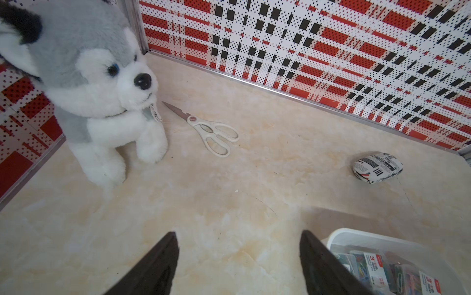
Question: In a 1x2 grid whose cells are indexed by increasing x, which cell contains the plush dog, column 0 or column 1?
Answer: column 0

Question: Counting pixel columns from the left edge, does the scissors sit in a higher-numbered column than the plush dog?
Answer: yes

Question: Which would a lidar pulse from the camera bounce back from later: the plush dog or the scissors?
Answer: the scissors

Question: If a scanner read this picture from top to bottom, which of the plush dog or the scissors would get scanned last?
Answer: the scissors

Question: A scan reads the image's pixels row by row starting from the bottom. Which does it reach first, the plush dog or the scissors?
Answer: the scissors

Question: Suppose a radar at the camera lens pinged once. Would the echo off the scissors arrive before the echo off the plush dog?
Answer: no

